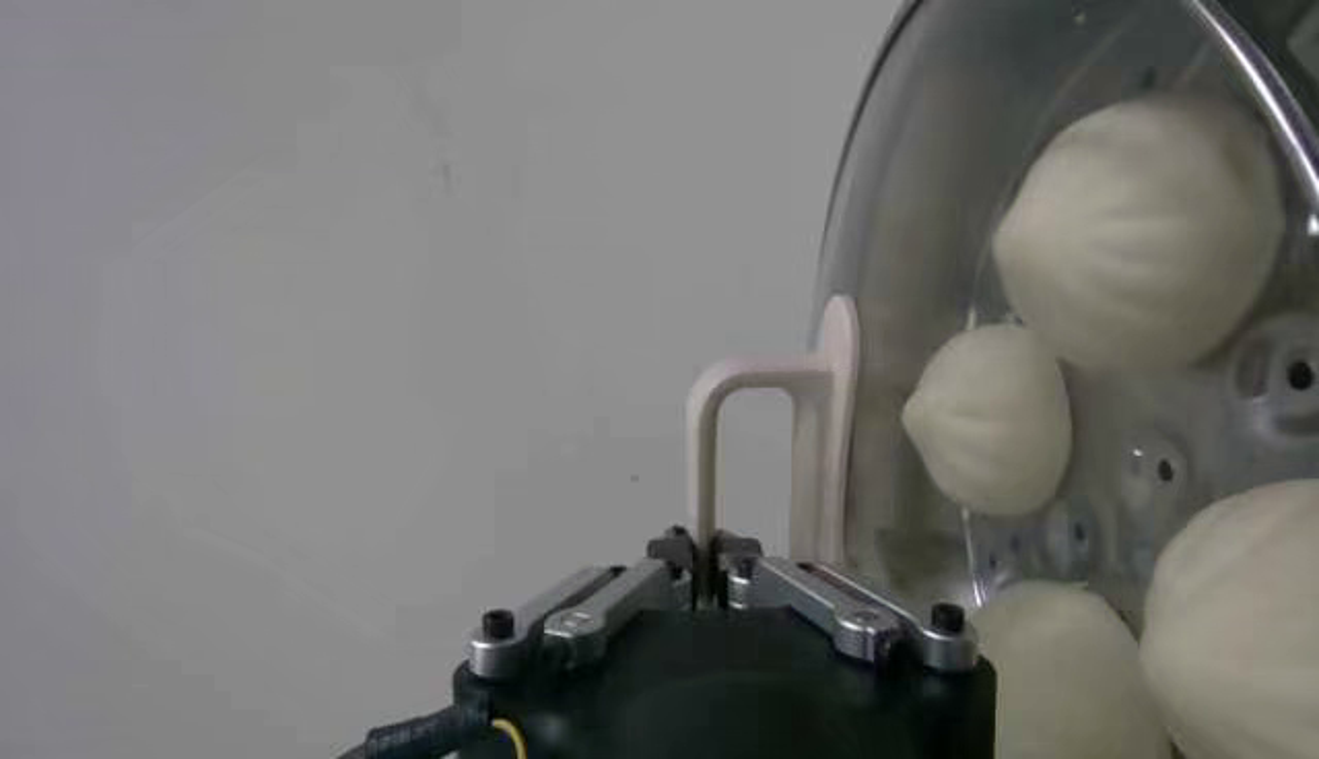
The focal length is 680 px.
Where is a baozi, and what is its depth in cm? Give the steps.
Location: (986, 415)
Opposite edges: (951, 340), (1039, 504)
Apparent size = sqrt((1039 - 951)^2 + (504 - 340)^2) = 186 px
Real size ≈ 7.0 cm
Distance from the camera = focal length * real size / apparent size = 680 * 7.0 / 186 = 25.6 cm
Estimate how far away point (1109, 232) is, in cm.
17.2
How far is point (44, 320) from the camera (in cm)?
50.1
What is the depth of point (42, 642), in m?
0.547
